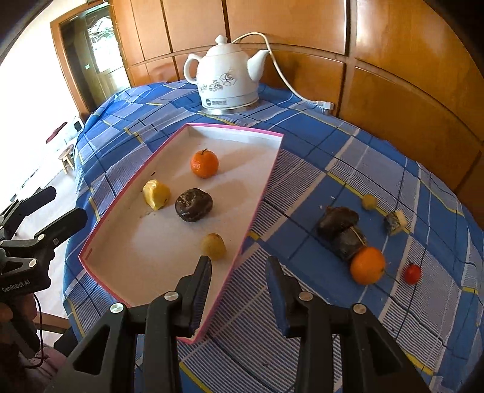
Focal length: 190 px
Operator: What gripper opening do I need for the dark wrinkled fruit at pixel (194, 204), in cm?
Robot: About 4.2 centimetres.
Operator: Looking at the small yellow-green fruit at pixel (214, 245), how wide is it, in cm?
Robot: About 2.3 centimetres.
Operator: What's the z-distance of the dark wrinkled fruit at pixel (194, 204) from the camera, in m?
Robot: About 0.207 metres.
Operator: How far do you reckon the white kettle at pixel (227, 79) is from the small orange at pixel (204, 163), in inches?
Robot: About 9.2 inches.
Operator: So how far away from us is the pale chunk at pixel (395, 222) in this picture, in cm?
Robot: About 17.6 centimetres.
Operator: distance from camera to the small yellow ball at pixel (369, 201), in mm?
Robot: About 210 millimetres.
